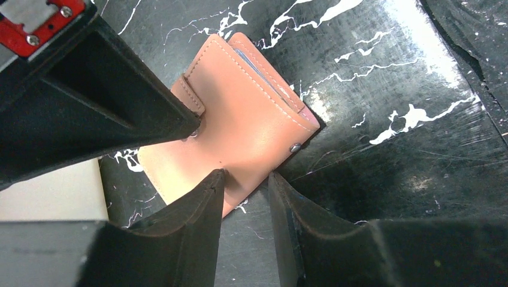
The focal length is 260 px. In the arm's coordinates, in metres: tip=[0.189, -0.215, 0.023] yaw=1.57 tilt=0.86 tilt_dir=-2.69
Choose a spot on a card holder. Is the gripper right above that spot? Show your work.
Card holder: at (260, 122)
Going straight down, the gripper lands at: (245, 176)
Offset right in the picture ≈ 0.013 m
Offset up in the picture ≈ 0.031 m
Picture right, in the arm's axes = (cos(yaw), sin(yaw)) = (cos(1.57), sin(1.57)) = (0.001, 1.000)
Picture up, in the arm's axes = (-sin(yaw), cos(yaw)) = (-1.000, 0.001)
Move = offset right * picture right + offset up * picture up = 0.013 * (0.001, 1.000) + 0.031 * (-1.000, 0.001) = (-0.031, 0.013) m
Goal = tip + move = (0.189, -0.215) + (-0.031, 0.013) = (0.158, -0.202) m
Distance to move = sqrt((-0.031)^2 + 0.013^2) = 0.034 m
Lined up (within 0.02 m)? 0.034 >= 0.02, so no
